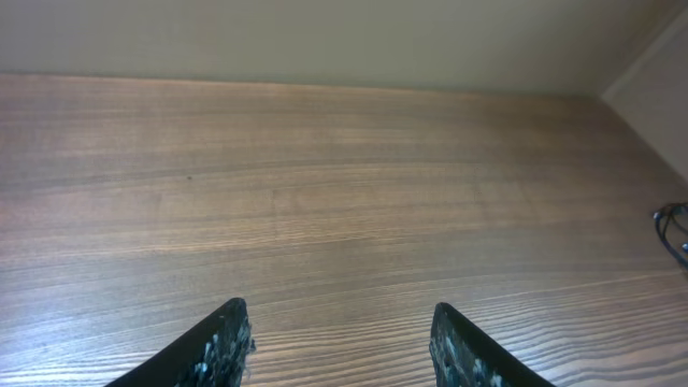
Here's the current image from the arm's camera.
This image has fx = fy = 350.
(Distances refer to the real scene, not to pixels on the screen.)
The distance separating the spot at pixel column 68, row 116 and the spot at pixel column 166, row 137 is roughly 16 cm.
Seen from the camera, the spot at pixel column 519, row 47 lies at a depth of 80 cm.
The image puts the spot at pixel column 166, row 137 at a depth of 58 cm.
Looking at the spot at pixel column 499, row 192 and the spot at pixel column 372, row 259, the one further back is the spot at pixel column 499, row 192.
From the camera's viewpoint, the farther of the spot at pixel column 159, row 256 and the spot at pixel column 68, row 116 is the spot at pixel column 68, row 116.
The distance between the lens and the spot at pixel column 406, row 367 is 43 cm.
